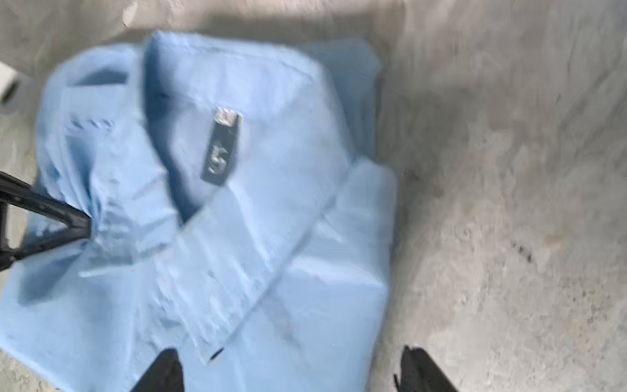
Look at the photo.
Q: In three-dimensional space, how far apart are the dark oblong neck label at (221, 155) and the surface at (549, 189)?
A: ~15.7 cm
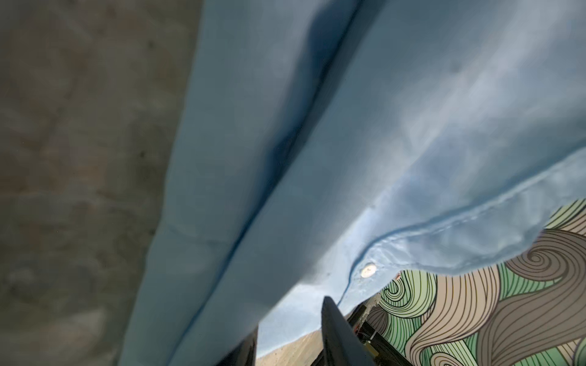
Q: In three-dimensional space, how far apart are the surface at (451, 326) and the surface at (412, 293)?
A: ~11.4 cm
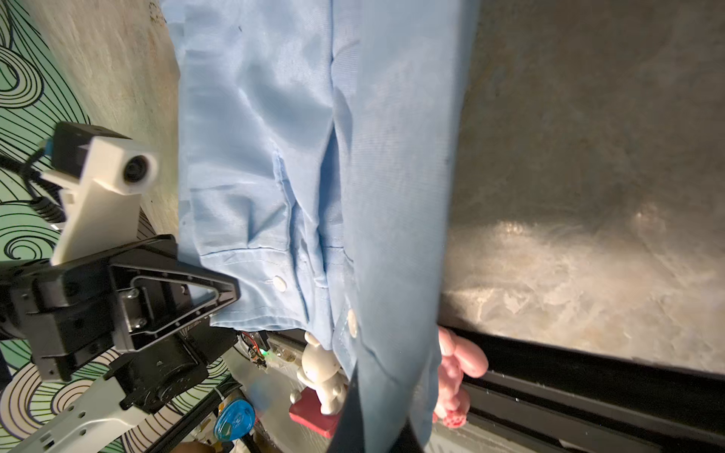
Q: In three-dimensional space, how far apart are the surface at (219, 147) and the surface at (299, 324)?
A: ~13.0 cm
